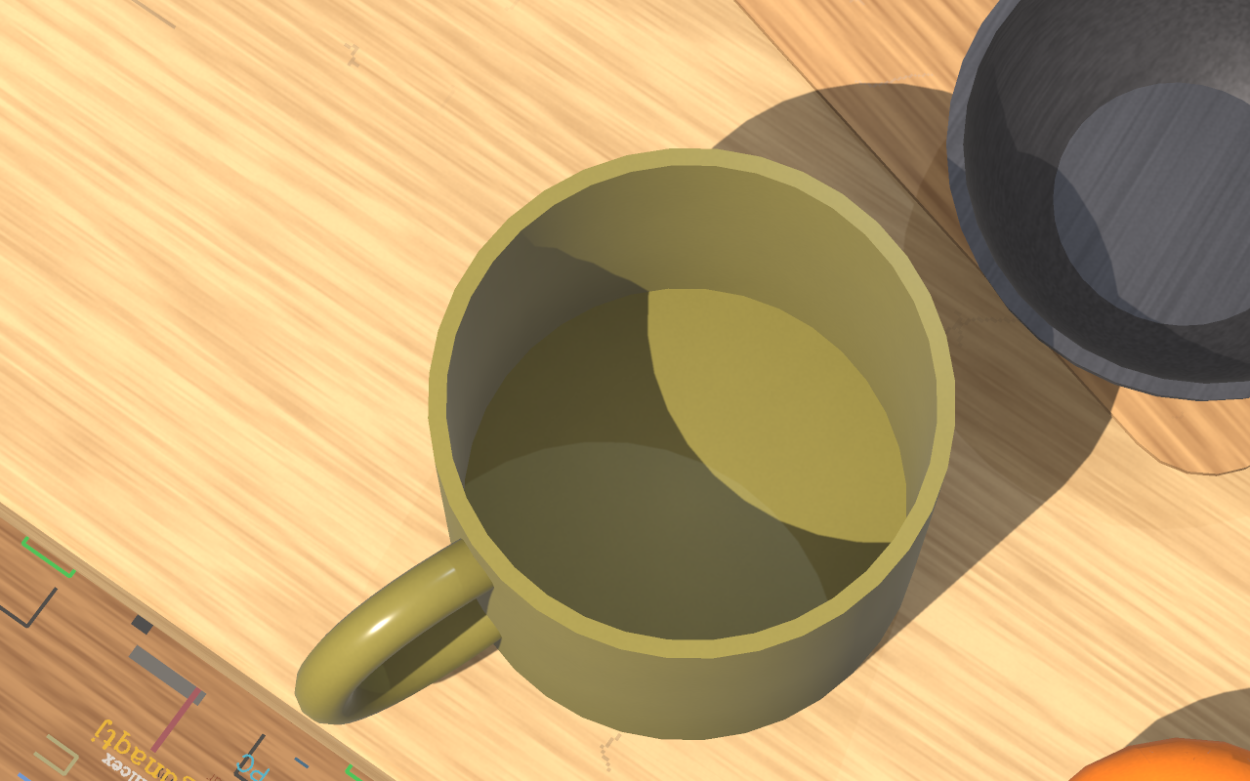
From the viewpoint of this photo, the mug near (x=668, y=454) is 73 cm away.
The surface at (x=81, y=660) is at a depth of 165 cm.
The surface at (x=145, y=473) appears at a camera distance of 73 cm.
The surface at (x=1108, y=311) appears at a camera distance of 73 cm.
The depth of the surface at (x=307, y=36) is 75 cm.
